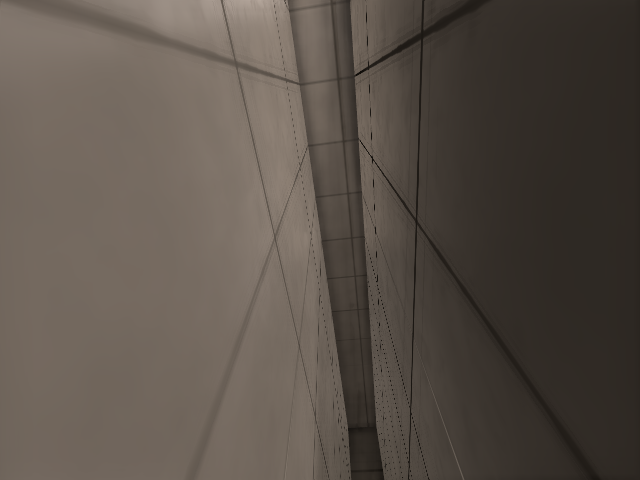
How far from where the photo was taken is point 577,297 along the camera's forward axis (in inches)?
3.61

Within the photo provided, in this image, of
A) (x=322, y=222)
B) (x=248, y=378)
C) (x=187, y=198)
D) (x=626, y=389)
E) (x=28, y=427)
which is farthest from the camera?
(x=322, y=222)

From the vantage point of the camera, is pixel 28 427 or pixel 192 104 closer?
pixel 28 427

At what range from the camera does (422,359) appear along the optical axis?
0.309 m

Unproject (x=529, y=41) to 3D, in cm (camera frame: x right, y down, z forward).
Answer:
(7.5, -7.1, 10.1)

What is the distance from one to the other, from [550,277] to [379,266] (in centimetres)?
50.6

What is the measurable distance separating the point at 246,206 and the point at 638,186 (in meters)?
0.190

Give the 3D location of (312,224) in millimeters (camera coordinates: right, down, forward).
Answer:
(-18, -37, 682)

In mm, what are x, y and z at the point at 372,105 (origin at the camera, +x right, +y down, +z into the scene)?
(88, -224, 473)

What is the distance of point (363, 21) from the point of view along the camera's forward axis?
476mm

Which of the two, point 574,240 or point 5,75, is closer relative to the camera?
point 5,75

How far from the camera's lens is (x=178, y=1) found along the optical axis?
0.449 feet

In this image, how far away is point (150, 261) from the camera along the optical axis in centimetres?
9.8

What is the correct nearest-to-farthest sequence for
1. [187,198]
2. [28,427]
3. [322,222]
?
1. [28,427]
2. [187,198]
3. [322,222]

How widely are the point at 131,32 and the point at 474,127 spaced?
0.505 feet

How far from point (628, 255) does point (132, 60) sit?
0.534 ft

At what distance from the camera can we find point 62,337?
0.215 feet

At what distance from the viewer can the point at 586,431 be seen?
0.094m

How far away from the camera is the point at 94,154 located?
0.080 meters

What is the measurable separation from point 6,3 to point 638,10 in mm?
141

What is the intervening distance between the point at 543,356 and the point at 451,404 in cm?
14.6

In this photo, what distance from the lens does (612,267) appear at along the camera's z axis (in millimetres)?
79
